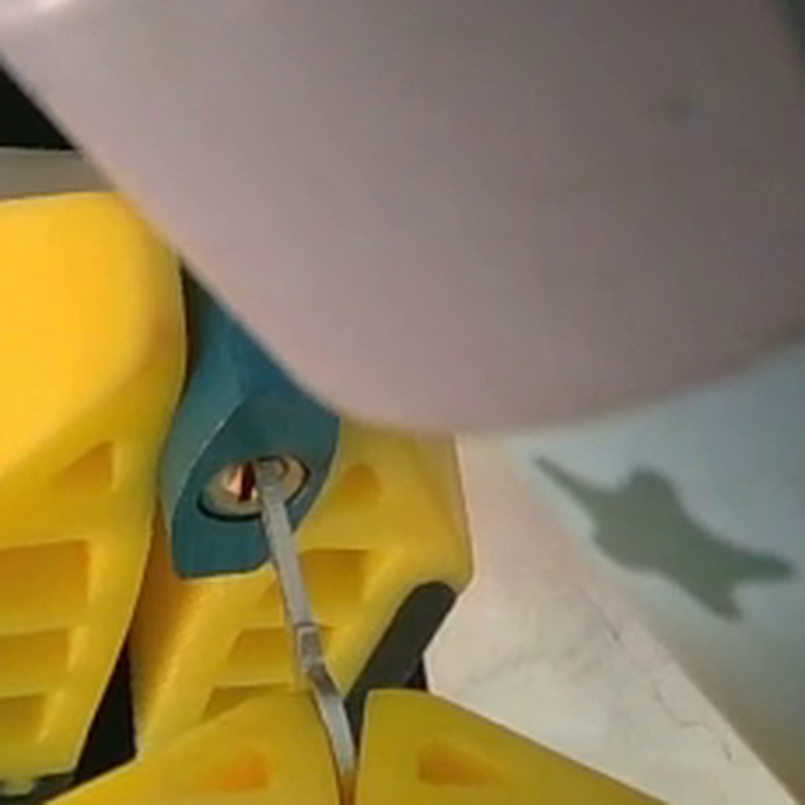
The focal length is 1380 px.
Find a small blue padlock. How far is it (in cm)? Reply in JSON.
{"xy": [243, 414], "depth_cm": 9.7}
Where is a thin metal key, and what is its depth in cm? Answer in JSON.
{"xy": [334, 729], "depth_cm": 8.4}
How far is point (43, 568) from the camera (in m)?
0.11
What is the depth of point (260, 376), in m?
0.10
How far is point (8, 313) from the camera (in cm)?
10.4
